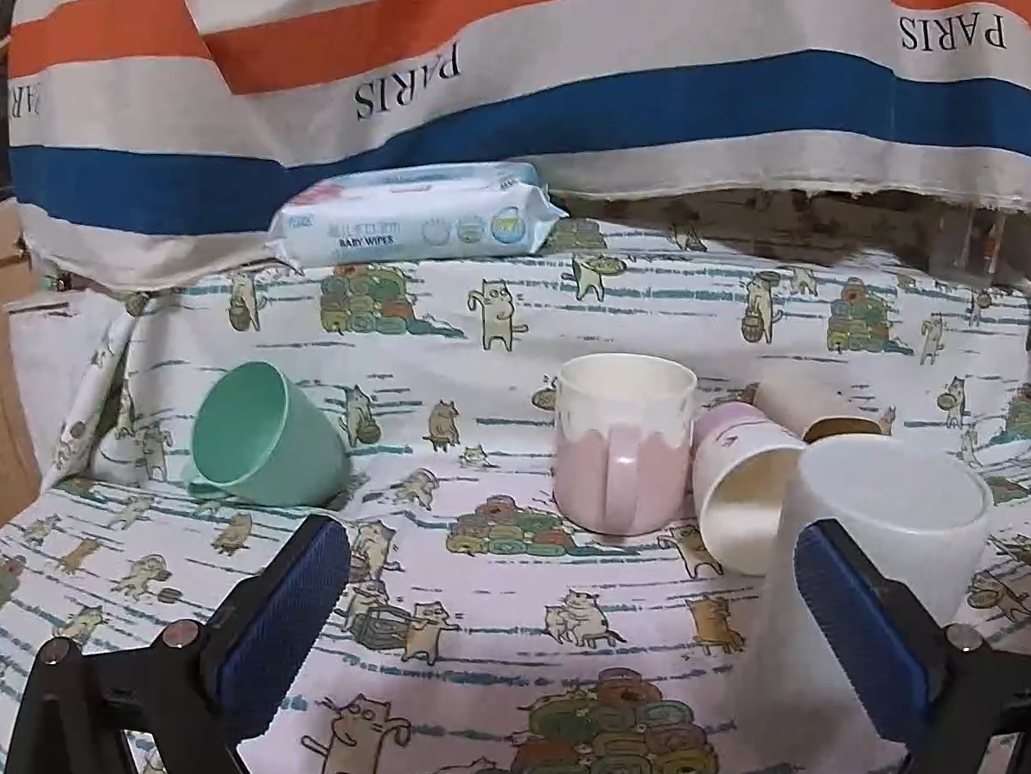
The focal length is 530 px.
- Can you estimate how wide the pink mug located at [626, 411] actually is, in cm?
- My estimate is 7.6 cm.
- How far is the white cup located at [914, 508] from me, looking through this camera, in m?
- The camera is 0.129 m from the white cup located at [914, 508].
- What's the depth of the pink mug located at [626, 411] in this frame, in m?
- The camera is 0.276 m from the pink mug located at [626, 411].
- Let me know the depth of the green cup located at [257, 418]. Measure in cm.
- Its depth is about 33.1 cm.
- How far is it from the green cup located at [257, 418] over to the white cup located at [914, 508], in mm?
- roughly 382 mm
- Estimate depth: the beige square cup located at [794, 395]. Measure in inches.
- About 14.2 in.
